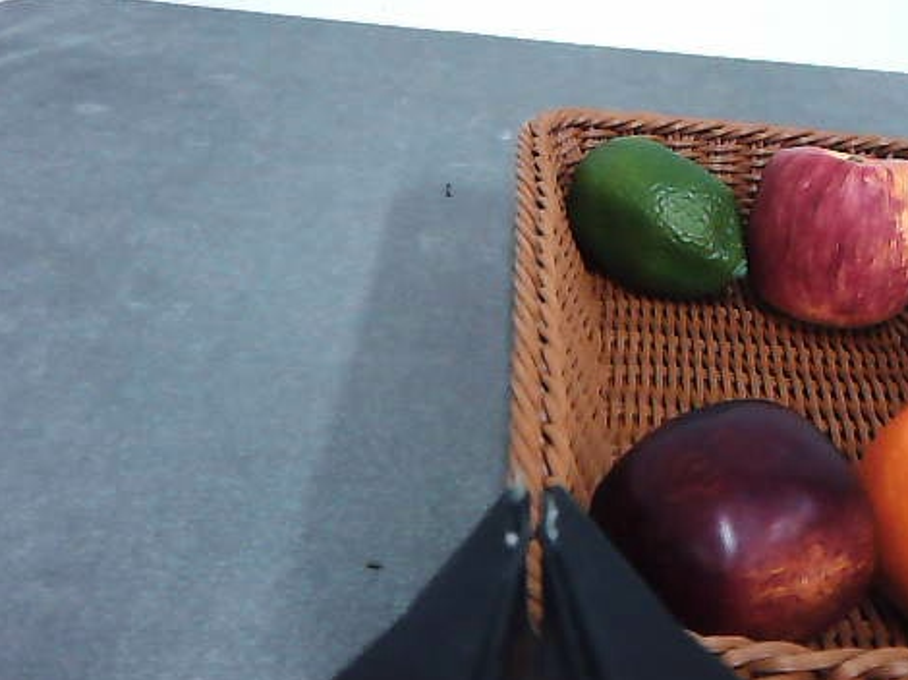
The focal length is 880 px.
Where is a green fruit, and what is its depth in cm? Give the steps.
Location: (653, 219)
Edges: (656, 141), (656, 294)
Span in the image = 294 - 141 = 153 px
Actual span: about 6.4 cm
Depth = focal length * actual span / span in the image = 880 * 6.4 / 153 = 36.8 cm
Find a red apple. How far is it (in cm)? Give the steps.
Location: (841, 223)
Edges: (828, 325), (851, 155)
Span in the image = sqrt((851 - 828)^2 + (325 - 155)^2) = 172 px
Actual span: about 6.6 cm
Depth = focal length * actual span / span in the image = 880 * 6.6 / 172 = 33.8 cm
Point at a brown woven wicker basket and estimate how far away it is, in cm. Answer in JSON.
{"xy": [609, 362], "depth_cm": 33.5}
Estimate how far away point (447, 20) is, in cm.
69.6
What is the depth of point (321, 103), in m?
0.552
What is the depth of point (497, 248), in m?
0.421
